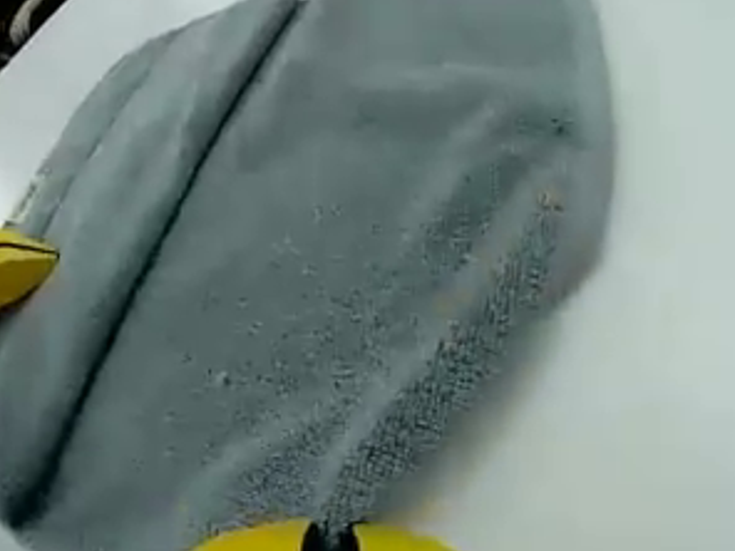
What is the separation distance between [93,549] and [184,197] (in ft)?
0.52

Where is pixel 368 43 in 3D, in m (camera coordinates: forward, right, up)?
(0.249, 0.002, 0.118)

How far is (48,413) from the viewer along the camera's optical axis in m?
0.18

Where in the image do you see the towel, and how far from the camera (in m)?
[346, 214], 0.184 m

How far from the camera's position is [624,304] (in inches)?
5.25

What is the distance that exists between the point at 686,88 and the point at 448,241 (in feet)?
0.38

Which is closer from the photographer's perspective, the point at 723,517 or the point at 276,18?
the point at 723,517

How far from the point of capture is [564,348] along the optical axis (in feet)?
0.44

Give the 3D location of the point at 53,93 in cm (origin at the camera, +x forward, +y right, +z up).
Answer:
(46.1, -33.0, 19.7)

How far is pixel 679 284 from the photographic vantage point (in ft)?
0.42

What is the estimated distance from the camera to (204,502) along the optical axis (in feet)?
0.46

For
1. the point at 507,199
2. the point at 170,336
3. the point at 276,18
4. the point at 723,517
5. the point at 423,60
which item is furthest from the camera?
the point at 276,18

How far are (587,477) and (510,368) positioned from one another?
0.120 feet

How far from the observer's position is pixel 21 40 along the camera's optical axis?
156.1cm

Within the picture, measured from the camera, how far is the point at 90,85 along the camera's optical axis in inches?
16.20

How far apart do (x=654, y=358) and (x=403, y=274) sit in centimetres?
7.8

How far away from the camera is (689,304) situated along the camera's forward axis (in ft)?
0.41

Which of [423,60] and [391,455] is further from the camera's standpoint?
[423,60]
